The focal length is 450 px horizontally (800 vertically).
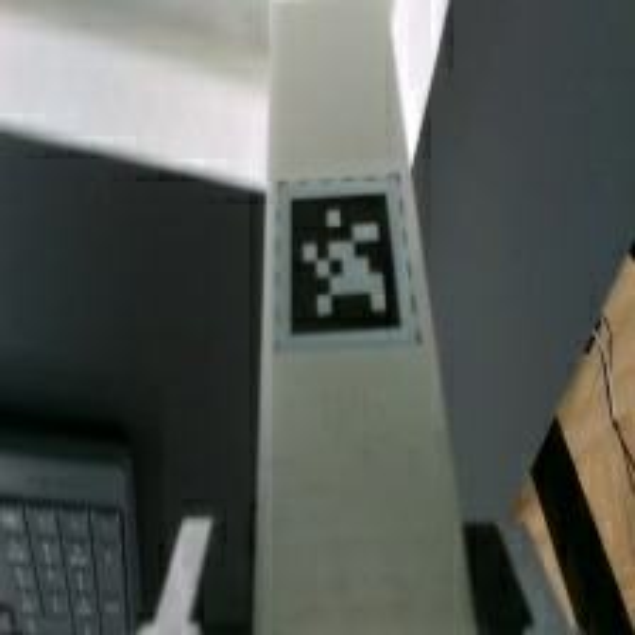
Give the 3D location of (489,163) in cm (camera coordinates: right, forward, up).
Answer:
(8.8, 23.7, 4.4)

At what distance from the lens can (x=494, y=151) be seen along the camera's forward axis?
0.770 feet

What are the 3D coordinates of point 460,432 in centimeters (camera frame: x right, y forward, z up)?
(9.7, 31.3, -4.7)

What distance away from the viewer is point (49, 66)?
0.176 metres

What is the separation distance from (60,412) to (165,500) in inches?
2.91

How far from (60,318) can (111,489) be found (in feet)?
0.226

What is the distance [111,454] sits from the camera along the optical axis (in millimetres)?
275

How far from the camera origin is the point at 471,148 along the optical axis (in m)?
0.233

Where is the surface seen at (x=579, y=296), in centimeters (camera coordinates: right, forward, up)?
(16.0, 27.9, 0.6)

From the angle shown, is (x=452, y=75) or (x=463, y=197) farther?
(x=463, y=197)

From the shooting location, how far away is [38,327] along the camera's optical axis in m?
0.246

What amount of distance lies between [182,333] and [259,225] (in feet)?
0.199

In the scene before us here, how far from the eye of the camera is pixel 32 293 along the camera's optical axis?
0.779 ft

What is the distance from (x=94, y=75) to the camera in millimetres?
178

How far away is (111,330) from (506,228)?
0.224 metres

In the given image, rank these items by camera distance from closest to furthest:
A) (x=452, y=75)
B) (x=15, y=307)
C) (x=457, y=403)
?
(x=452, y=75), (x=15, y=307), (x=457, y=403)

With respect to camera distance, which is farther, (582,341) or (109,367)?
(582,341)

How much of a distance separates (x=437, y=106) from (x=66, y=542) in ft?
0.880

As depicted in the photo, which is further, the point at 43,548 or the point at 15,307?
the point at 43,548

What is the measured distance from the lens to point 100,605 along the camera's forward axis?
0.315m

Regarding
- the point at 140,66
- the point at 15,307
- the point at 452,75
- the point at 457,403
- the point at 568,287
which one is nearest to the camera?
the point at 140,66

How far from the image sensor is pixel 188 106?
18.3 centimetres

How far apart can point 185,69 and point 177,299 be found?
0.287ft
